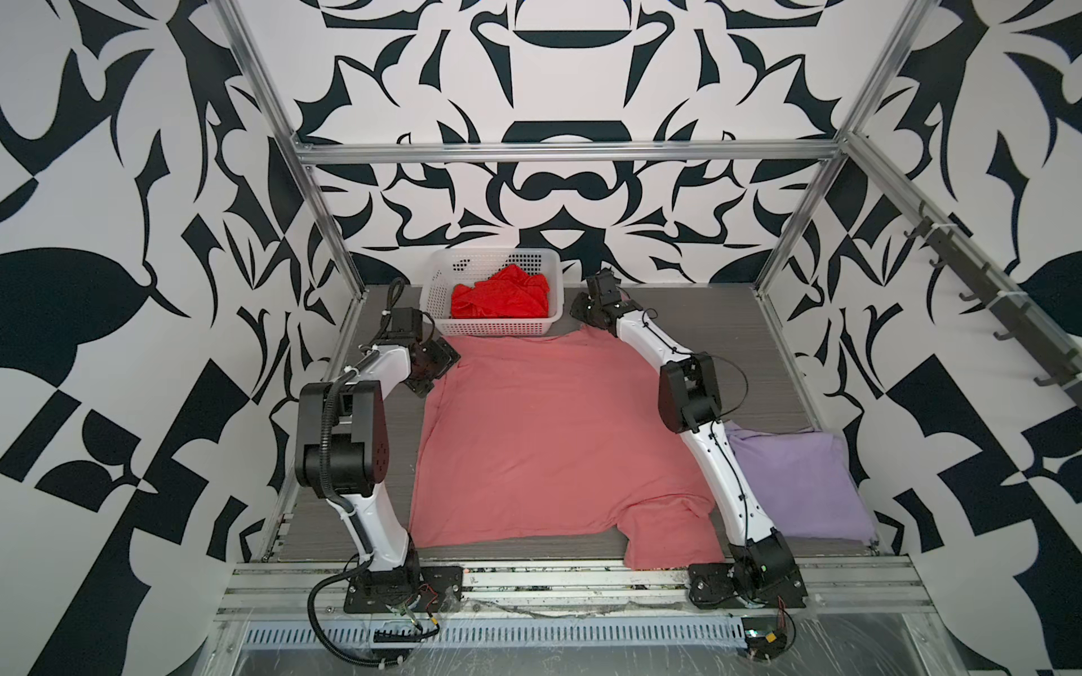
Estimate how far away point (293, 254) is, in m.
0.982
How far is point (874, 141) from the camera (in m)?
0.881
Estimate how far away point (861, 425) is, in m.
0.901
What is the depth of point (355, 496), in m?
0.529
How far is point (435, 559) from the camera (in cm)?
78.8
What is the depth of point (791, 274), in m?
1.156
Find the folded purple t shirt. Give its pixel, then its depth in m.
(805, 478), 0.861 m
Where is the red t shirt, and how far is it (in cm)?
(511, 291), 114.3 cm
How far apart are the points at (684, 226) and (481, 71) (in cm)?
63.2
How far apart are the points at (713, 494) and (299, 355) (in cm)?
93.2
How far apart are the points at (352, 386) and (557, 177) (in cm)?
72.3
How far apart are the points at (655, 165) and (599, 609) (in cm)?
92.1
